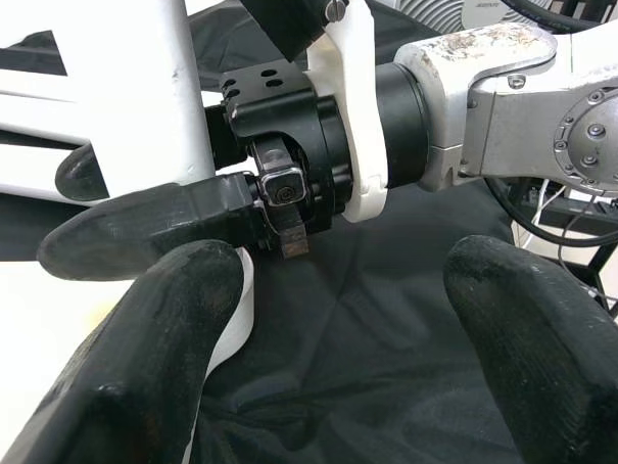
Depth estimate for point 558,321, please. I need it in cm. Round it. Point 558,321 sits about 6 centimetres away.
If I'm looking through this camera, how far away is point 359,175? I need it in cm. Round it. The depth is 14 centimetres.
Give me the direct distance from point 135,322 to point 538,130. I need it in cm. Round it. About 15 centimetres.
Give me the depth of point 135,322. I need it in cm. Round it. Depth: 6 centimetres.
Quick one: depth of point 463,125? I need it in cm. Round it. That's 15 centimetres.
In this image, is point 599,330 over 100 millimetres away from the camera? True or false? false
